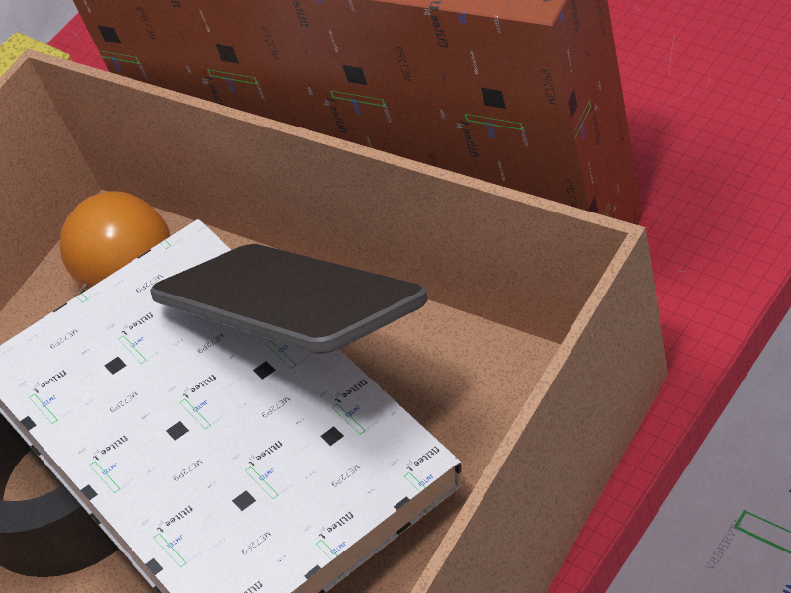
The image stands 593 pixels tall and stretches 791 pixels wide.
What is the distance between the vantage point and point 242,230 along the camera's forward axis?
948 millimetres

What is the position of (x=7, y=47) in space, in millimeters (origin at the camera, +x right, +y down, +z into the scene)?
(-265, -170, 1076)

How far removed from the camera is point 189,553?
74.5 centimetres

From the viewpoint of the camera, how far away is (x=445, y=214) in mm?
810

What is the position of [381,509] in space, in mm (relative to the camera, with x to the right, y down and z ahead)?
(-7, 102, 756)

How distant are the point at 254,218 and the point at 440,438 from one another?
0.188 metres

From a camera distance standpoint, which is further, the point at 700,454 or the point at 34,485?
the point at 700,454

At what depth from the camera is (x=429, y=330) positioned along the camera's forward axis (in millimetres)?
878

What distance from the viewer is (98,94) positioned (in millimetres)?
909

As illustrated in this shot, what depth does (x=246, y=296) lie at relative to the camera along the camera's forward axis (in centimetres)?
78.1

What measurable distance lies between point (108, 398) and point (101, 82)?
0.198 meters

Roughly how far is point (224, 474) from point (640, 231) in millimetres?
233

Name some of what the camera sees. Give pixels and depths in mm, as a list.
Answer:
- phone (290, 296): 771 mm

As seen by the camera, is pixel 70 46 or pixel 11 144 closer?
pixel 11 144

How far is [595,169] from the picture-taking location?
31.85 inches

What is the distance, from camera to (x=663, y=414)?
81.3 centimetres

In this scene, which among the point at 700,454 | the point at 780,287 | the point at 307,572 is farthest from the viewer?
the point at 700,454

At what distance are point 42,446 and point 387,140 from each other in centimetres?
24.0
